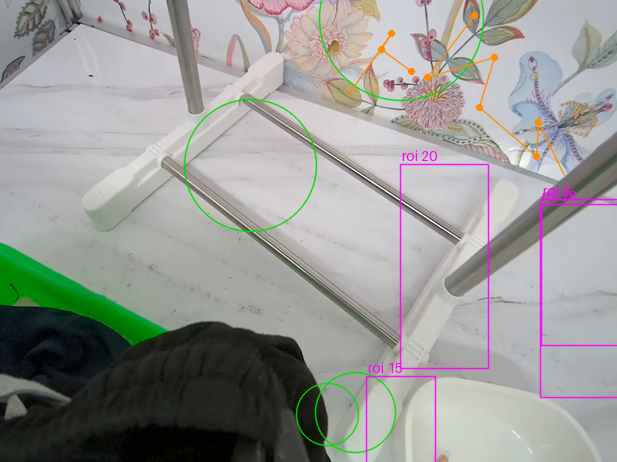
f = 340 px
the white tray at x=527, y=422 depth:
35.1 centimeters
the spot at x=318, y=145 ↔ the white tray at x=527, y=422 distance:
38.6 centimeters
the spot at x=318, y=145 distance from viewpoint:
51.0 centimeters
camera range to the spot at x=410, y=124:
60.8 centimeters
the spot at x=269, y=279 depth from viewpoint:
41.4 centimeters
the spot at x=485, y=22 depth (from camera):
47.7 centimeters
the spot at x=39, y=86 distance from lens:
52.7 centimeters
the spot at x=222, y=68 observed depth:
63.0 centimeters
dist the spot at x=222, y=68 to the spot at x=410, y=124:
35.4 centimeters
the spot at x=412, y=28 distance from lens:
50.6 centimeters
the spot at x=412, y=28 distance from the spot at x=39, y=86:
60.0 centimeters
